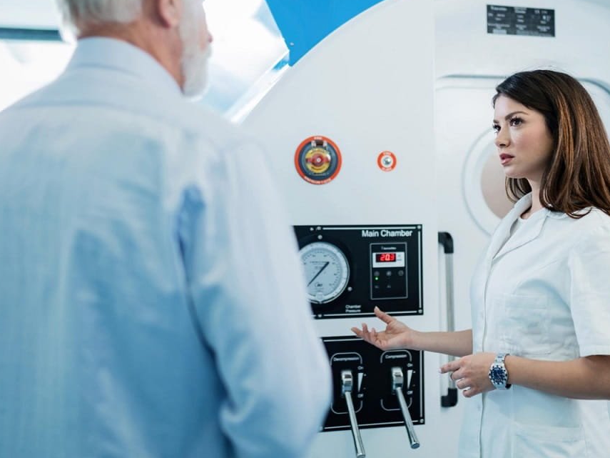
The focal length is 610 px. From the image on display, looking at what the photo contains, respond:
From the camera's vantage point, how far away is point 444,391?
2086mm

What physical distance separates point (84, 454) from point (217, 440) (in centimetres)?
17

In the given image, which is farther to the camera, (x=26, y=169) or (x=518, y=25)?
(x=518, y=25)

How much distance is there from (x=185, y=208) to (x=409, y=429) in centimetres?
115

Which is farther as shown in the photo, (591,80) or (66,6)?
(591,80)

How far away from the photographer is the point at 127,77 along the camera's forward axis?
2.70 feet

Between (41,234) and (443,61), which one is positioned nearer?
(41,234)

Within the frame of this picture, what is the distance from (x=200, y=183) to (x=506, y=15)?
167 centimetres

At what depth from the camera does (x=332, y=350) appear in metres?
1.76

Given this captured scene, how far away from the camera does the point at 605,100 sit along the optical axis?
2.17 m

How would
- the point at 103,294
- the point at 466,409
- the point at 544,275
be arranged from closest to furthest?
the point at 103,294 < the point at 544,275 < the point at 466,409

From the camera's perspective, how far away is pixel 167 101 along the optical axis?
81cm

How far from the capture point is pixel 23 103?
2.81 ft

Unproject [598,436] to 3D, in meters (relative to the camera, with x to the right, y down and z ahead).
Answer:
(0.70, 0.49, 1.41)

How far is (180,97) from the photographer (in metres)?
0.86

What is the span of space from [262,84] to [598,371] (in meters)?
2.12

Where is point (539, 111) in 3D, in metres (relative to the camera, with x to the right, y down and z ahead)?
(0.57, -0.29, 1.44)

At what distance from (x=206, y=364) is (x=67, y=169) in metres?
0.31

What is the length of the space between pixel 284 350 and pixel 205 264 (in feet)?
0.47

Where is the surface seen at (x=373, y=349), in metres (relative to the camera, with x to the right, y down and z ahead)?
(0.20, 0.35, 1.77)

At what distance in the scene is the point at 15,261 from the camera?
2.70 feet

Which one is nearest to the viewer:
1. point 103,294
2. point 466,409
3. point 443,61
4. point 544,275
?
point 103,294

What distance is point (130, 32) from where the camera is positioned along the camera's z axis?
2.80 feet
